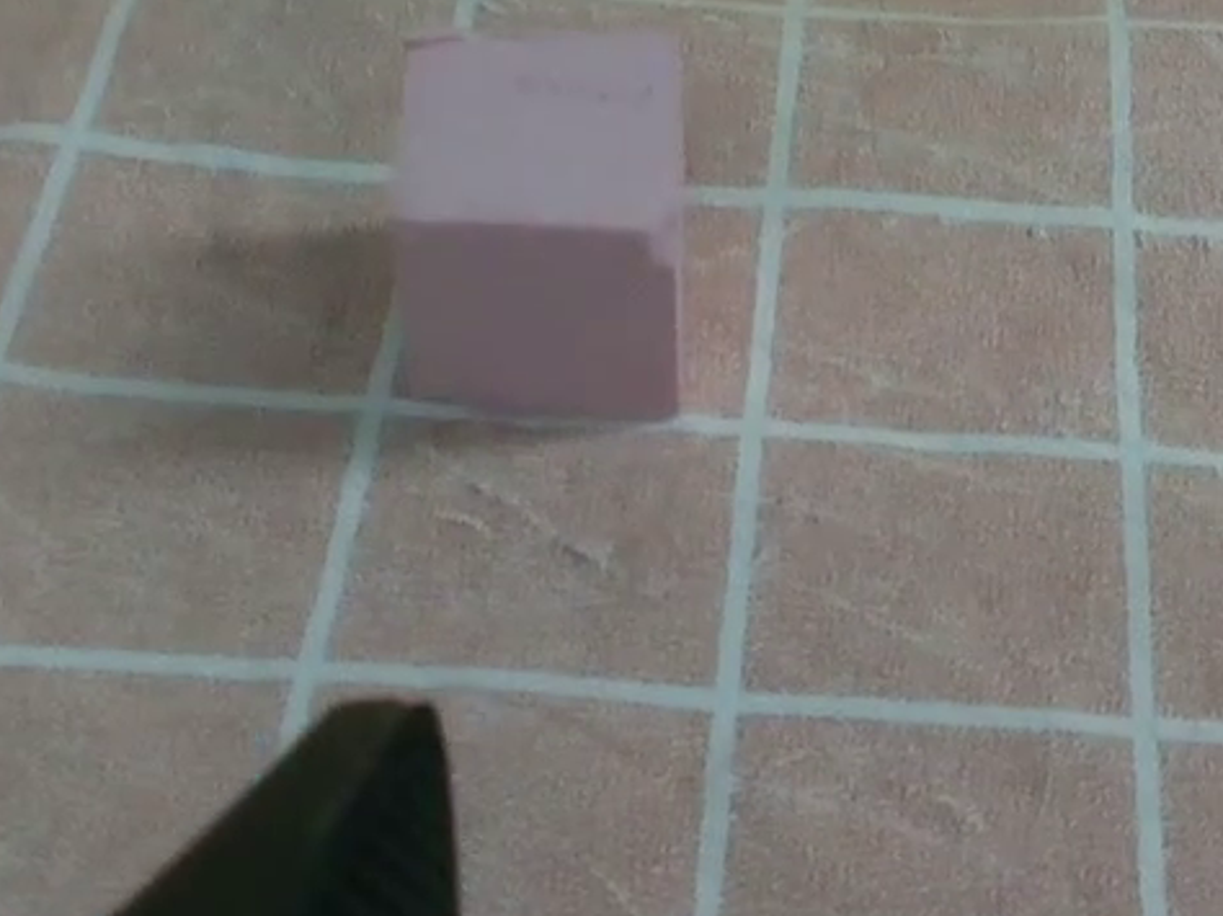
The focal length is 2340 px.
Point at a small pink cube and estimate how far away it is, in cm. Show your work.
Position in the image: (545, 130)
Endpoints: (539, 34), (539, 416)
Apparent size = 416 − 34 = 382 px
True size ≈ 4.8 cm
Depth = focal length × true size / apparent size = 2340 × 4.8 / 382 = 29.4 cm
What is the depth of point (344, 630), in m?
0.28
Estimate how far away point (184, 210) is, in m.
0.32
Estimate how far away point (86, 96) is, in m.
0.33
